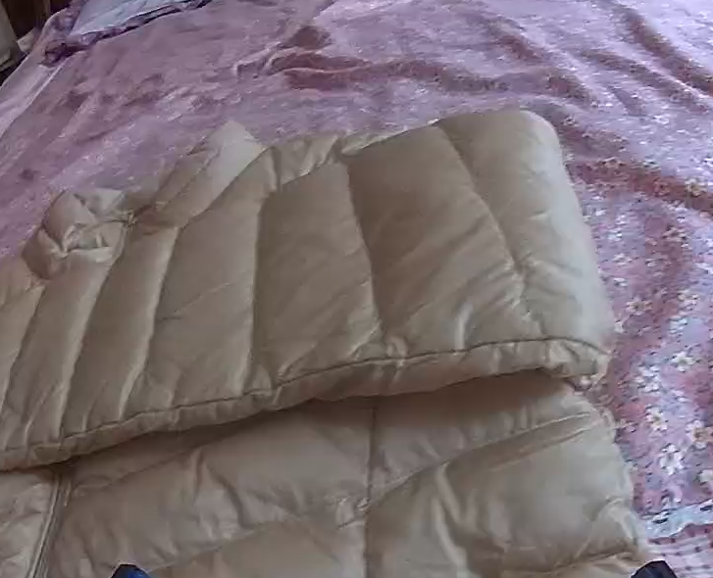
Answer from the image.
> If you stretched a string from the spot at pixel (453,514) straight to the spot at pixel (239,95), how long would it be? [cm] Leave out the unit.
52.7
> How far does the spot at pixel (543,51) lie from the point of view of this shot? [cm] Leave out the unit.
50.4
> Calculate the distance from the spot at pixel (543,51) to the spot at pixel (220,389). [cm] Leave out the unit.
44.6
> checking depth order, the spot at pixel (239,95) or the spot at pixel (149,444) nearer the camera?
spot at pixel (149,444)
> I want to know how far the spot at pixel (442,386) is from the camera. [cm] Leave out the unit.
18.5
> Pick the farther one: the spot at pixel (45,408) or the spot at pixel (220,389).
spot at pixel (45,408)
